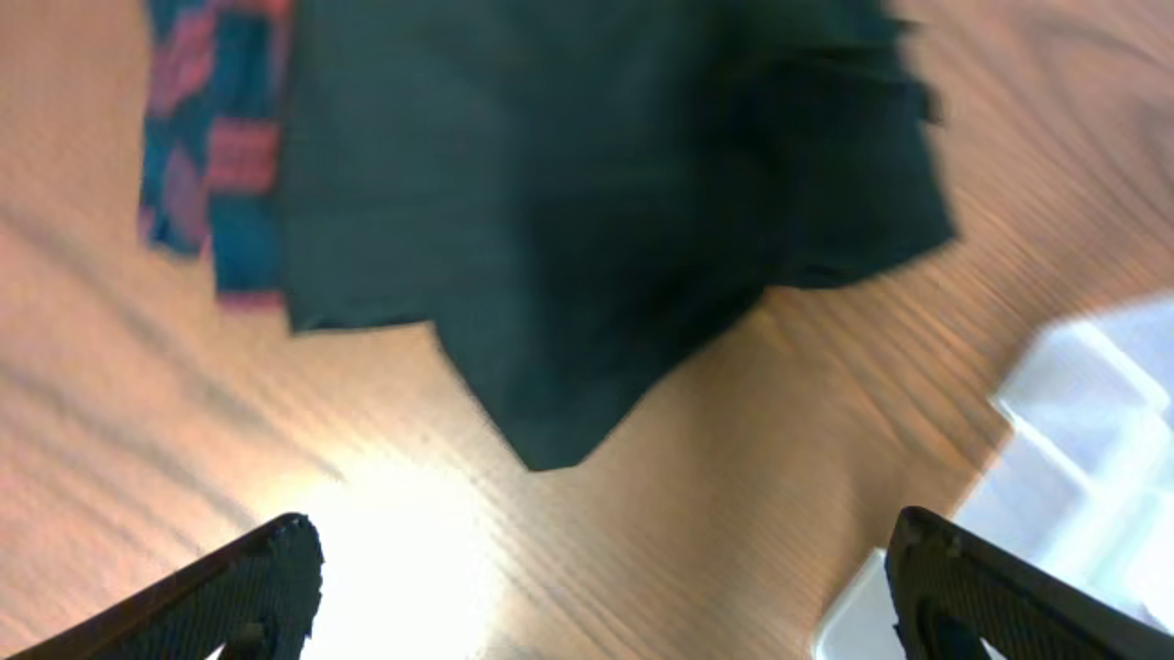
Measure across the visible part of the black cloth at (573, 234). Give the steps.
Real size ~ 31.1 cm
Endpoints: (283, 234), (951, 234)
Size in pixels = 951 - 283 = 668 px
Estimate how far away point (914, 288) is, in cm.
33.2
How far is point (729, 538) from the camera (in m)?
0.308
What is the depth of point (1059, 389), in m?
0.328
